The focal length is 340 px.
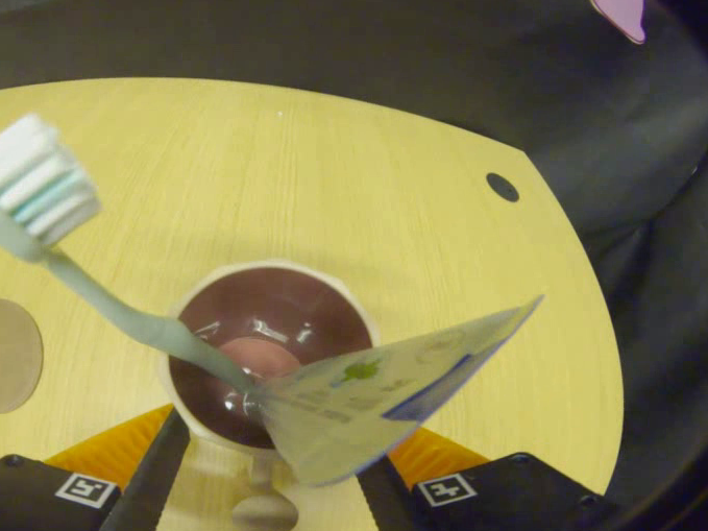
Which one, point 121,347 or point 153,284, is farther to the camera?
point 153,284

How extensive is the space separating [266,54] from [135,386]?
0.420 m

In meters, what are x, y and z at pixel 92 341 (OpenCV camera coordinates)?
(-0.149, 0.053, 0.146)

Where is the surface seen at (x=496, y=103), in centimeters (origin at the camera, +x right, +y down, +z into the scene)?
(22.8, -25.9, 40.6)

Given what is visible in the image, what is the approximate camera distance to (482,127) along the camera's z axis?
0.455 meters

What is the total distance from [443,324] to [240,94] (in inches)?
14.36

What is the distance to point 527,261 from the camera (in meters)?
0.329

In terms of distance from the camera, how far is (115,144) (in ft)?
0.769

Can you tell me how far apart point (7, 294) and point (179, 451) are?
0.571 feet

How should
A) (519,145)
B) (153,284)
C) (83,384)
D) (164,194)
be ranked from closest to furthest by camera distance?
(83,384)
(153,284)
(164,194)
(519,145)

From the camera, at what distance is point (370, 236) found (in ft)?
0.888

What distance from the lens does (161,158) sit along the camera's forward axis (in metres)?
0.245

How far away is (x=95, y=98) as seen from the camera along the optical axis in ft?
0.863

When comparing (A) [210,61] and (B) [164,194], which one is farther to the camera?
(A) [210,61]

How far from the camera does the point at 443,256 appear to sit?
28.7 cm

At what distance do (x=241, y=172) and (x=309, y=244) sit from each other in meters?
0.098

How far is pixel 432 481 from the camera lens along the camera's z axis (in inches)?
2.90
